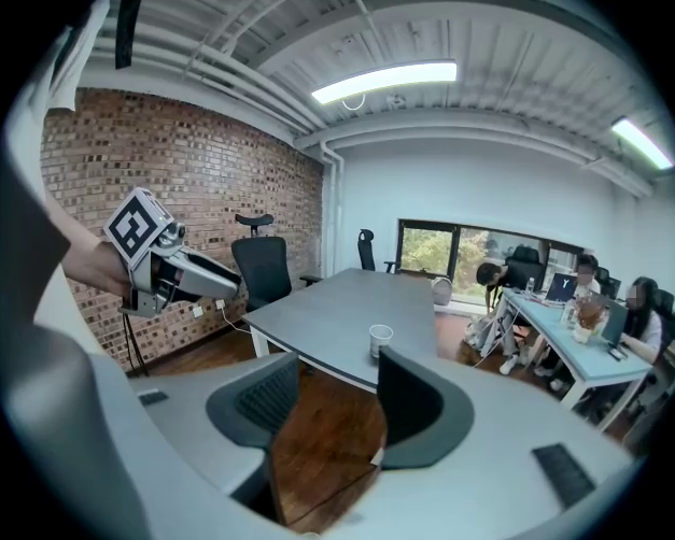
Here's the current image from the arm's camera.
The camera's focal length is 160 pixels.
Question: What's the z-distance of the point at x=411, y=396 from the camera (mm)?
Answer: 56 mm.

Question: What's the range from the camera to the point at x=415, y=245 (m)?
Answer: 2.261 m.

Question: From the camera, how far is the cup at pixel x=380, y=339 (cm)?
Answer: 44.7 cm.

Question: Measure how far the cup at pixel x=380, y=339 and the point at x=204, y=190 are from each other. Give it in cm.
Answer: 173.7 cm.

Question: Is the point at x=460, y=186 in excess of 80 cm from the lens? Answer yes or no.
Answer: Yes.

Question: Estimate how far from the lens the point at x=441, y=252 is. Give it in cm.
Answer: 209.3 cm.

